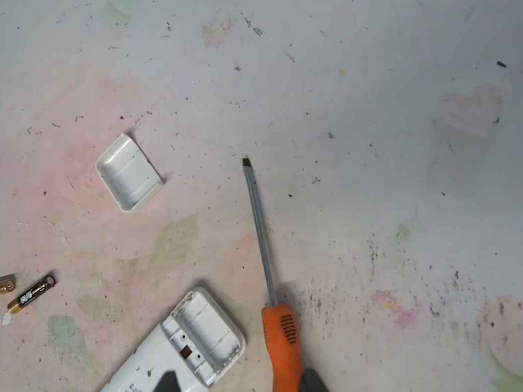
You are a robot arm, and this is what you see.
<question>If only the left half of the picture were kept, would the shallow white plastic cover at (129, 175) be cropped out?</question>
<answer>no</answer>
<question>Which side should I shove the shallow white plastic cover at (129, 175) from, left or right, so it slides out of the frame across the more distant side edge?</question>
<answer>left</answer>
